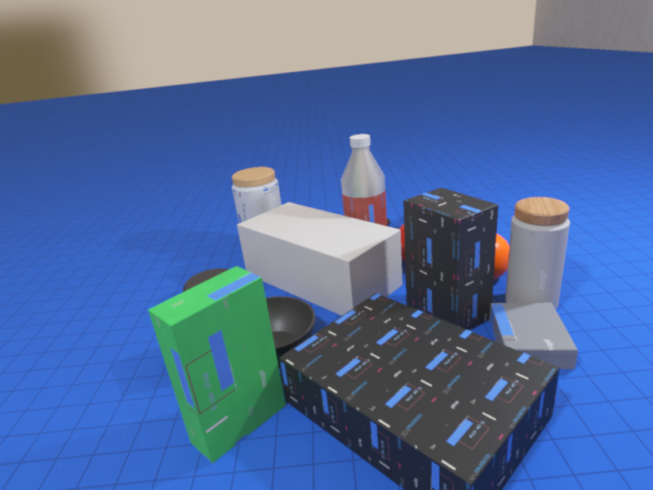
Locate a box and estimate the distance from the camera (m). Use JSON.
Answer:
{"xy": [421, 396], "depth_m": 0.398}

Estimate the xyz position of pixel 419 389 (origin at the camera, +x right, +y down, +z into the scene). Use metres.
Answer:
(0.083, 0.129, 0.406)

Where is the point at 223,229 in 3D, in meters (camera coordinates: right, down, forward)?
(-0.219, -0.032, 0.960)

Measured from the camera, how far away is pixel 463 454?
341mm

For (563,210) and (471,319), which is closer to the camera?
(563,210)

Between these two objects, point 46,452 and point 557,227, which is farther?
point 557,227

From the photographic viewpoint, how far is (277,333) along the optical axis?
0.600 meters

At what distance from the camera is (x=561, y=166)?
1.114 meters

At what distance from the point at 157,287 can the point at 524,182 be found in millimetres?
815

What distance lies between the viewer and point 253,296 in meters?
0.417

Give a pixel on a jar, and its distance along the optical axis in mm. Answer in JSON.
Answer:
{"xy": [537, 251], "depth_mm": 541}

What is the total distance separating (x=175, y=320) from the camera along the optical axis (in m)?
0.367

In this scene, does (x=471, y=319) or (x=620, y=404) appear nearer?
(x=620, y=404)

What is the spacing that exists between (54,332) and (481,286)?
1.985 ft

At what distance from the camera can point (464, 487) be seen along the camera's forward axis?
0.325 metres

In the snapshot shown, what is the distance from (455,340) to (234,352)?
221 mm

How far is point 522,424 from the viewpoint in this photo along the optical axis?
1.222ft

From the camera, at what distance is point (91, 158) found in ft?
5.829

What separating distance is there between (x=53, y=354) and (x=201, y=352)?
0.353m
